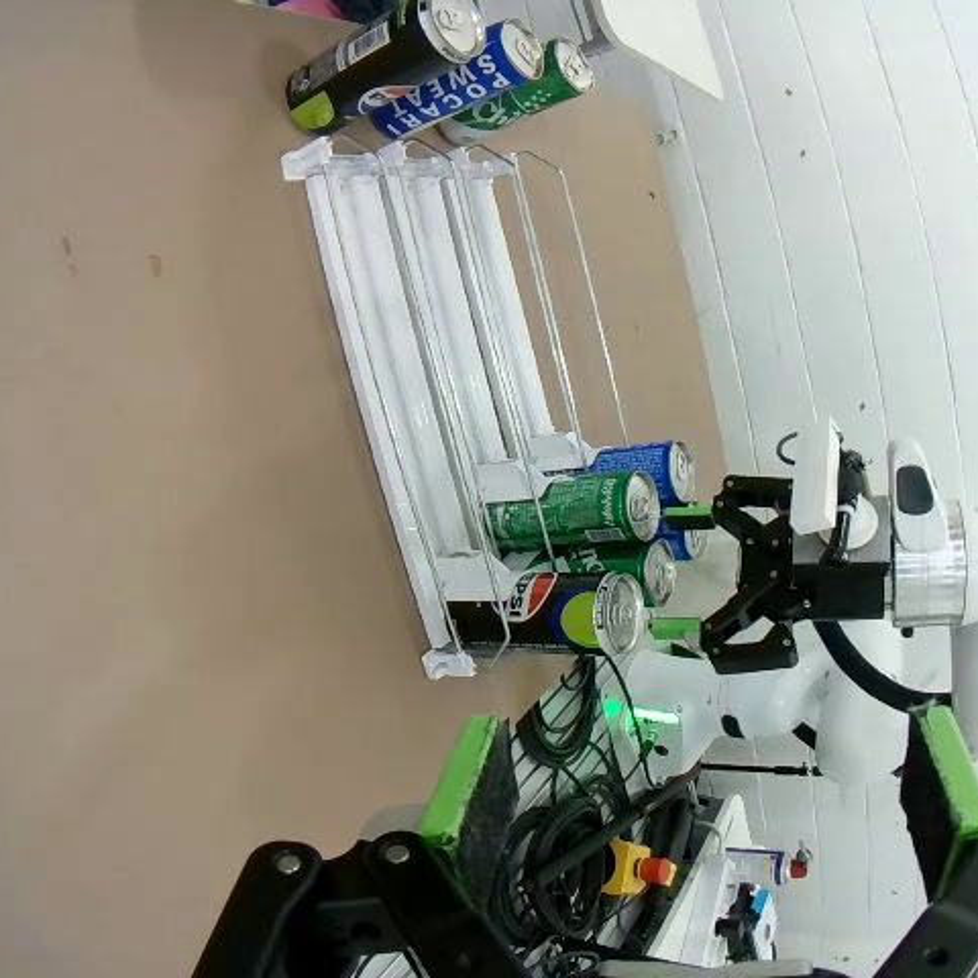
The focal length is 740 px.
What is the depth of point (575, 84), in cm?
51.1
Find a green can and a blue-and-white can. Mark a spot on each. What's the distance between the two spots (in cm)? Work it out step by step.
Green can: pixel (612, 508), depth ≈ 50.8 cm
Blue-and-white can: pixel (667, 459), depth ≈ 57.5 cm
Offset in the image plane ≈ 5.8 cm
Depth offset = 57.5 − 50.8 = 6.7 cm
Total distance = √(offset in the image plane² + depth offset²) = √(5.8² + 6.7²) = 8.9 cm
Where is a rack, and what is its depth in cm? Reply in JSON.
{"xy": [463, 437], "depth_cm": 55.5}
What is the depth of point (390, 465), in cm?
49.1
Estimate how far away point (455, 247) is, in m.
0.571
